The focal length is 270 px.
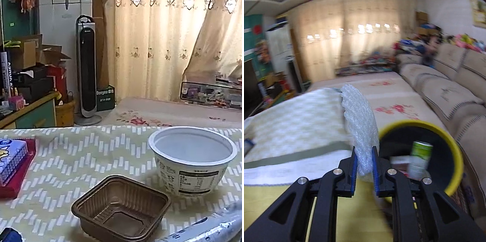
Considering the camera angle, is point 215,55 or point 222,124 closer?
point 222,124

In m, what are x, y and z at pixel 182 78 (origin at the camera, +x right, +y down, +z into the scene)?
(0.642, -0.463, 2.796)

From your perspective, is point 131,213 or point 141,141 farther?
point 141,141

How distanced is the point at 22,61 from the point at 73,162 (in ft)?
5.67

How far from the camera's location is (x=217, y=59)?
2.68m

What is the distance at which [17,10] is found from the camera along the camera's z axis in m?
2.13

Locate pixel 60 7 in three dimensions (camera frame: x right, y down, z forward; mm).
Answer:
(-556, -1056, 2306)

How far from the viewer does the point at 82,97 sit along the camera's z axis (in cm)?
243.7

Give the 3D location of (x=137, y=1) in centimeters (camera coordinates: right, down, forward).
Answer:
(16.3, -125.2, 263.1)

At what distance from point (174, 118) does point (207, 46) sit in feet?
3.49

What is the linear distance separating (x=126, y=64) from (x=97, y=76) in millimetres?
386

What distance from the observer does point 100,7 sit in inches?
105.37

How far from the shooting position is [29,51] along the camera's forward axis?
6.264ft

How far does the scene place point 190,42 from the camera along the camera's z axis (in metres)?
2.69

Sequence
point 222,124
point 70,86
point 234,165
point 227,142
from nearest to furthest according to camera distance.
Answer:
point 227,142 < point 234,165 < point 222,124 < point 70,86

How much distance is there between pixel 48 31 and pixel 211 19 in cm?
160.8

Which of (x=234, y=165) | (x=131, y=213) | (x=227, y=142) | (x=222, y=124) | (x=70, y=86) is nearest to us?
(x=131, y=213)

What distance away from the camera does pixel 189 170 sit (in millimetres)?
244

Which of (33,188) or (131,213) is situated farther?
(33,188)

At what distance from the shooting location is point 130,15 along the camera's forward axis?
2701 millimetres

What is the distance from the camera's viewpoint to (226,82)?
2.55 m

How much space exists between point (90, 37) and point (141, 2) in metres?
0.78

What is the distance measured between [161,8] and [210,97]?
1.04m
